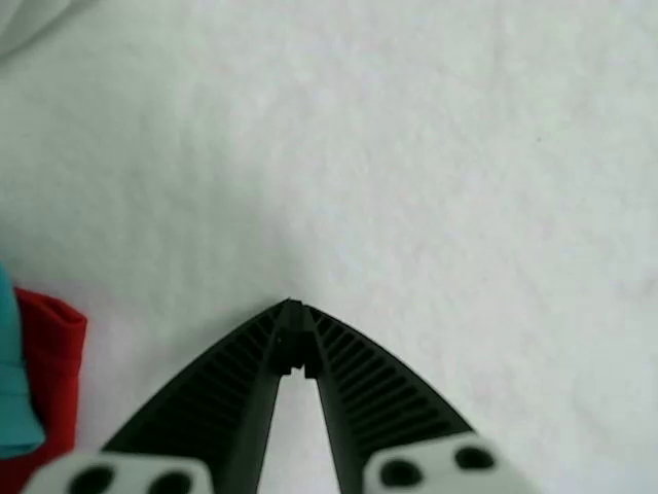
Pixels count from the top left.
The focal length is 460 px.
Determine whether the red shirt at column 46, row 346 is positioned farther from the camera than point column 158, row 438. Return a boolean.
True
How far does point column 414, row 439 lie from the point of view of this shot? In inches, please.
3.3 inches
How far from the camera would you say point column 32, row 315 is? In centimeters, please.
14.1 centimeters
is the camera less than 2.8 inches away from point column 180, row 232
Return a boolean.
False
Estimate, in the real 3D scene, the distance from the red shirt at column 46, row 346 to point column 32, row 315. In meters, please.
0.010 meters
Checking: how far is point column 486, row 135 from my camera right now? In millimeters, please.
143 millimeters
